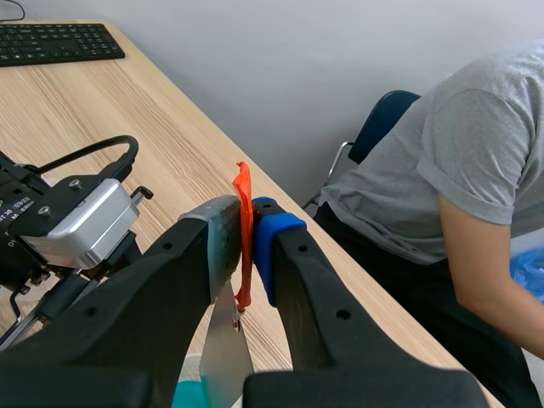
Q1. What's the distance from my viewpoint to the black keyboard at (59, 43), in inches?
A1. 25.0 in

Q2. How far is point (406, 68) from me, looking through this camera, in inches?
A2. 34.1 in

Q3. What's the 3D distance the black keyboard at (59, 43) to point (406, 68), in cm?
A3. 79.7 cm

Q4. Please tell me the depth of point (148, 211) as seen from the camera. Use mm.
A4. 477 mm

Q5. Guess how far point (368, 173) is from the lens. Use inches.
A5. 31.5 in

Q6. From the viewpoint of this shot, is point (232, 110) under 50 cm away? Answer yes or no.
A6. no

